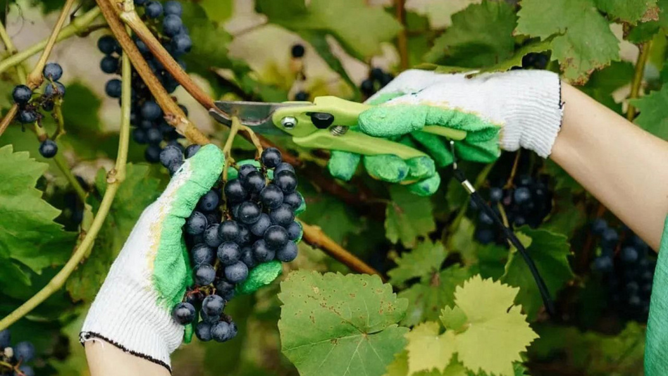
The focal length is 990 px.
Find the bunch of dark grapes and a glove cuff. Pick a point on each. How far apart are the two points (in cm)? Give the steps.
Bunch of dark grapes: pixel (235, 236), depth ≈ 75.5 cm
Glove cuff: pixel (131, 319), depth ≈ 77.3 cm
Difference across the image ≈ 10.5 cm
Depth difference = 77.3 - 75.5 = 1.8 cm
Distance = sqrt(difference across the image^2 + depth difference^2) = sqrt(10.5^2 + 1.8^2) = 10.7 cm
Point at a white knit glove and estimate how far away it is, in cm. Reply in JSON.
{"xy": [152, 269], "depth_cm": 76.8}
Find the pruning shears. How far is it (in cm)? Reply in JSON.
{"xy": [319, 126], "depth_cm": 85.4}
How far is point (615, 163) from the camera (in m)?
0.88
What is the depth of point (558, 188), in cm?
103.7
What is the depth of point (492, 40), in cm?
98.7
